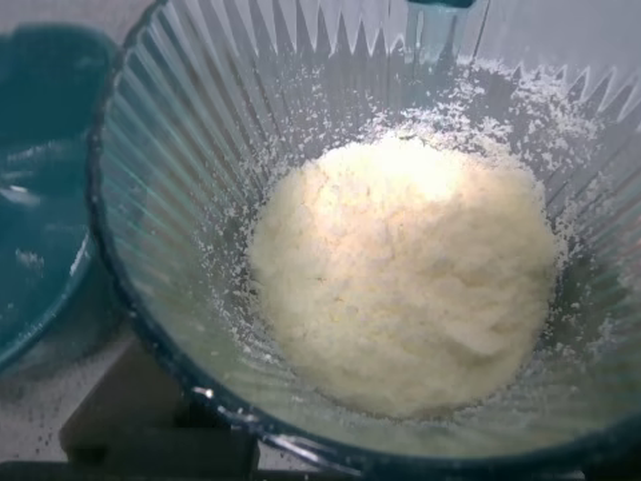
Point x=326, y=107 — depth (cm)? 12.2 cm
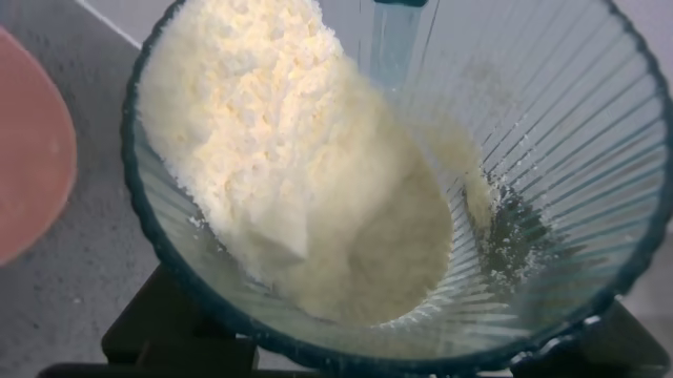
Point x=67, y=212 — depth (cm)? 25.1 cm
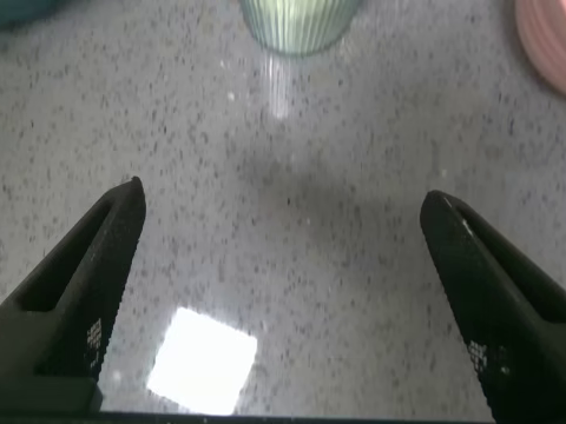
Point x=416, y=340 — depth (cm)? 23.7 cm
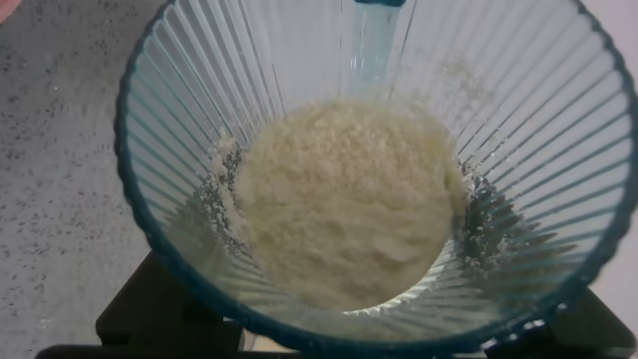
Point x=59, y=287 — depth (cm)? 24.2 cm
